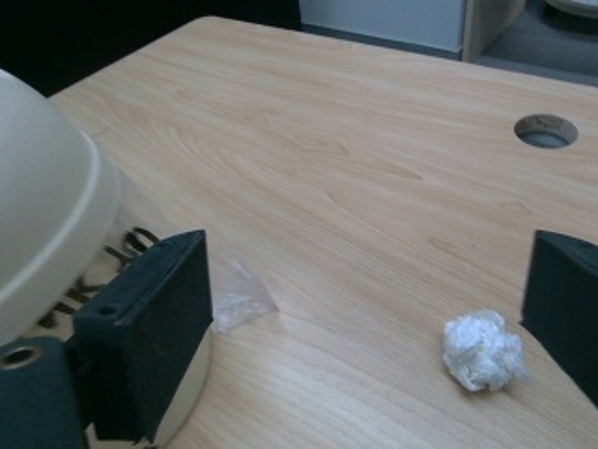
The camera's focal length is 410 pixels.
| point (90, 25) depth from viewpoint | 45.6 inches |
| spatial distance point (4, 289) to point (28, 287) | 0.2 inches |
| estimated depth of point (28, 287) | 5.1 inches |
